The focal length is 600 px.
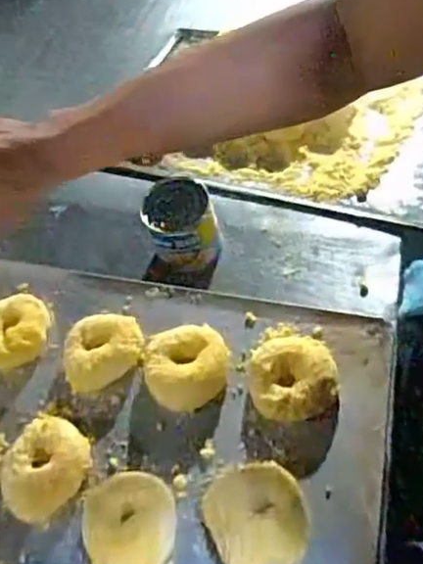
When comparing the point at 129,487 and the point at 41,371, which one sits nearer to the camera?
the point at 129,487

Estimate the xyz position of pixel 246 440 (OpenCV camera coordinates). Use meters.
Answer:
(0.025, 0.107, 0.456)

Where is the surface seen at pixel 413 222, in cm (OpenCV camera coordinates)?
(21.7, -6.5, 64.2)

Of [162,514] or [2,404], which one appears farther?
[2,404]

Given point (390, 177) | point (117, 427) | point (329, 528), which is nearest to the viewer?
point (329, 528)

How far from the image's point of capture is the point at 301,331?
0.486 m

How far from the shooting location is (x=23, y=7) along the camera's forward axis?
3.195ft

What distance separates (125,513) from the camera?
425 mm

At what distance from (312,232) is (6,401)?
0.344 meters

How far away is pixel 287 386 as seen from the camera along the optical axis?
45.1 centimetres

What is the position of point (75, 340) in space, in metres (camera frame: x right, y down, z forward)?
(-0.108, 0.043, 0.500)

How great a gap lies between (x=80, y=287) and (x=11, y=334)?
7.5cm

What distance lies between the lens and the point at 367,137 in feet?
2.342

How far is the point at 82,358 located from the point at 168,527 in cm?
13.4

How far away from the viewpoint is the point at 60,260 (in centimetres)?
67.4

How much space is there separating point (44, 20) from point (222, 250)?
1.963 feet

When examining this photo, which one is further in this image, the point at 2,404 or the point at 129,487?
the point at 2,404

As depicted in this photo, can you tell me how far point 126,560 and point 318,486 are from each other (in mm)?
130

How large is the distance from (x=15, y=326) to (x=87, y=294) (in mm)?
71

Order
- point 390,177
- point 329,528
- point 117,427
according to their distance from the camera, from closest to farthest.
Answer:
point 329,528 < point 117,427 < point 390,177

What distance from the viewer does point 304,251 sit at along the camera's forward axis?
647 mm

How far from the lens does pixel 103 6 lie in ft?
3.303

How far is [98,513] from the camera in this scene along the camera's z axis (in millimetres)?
425
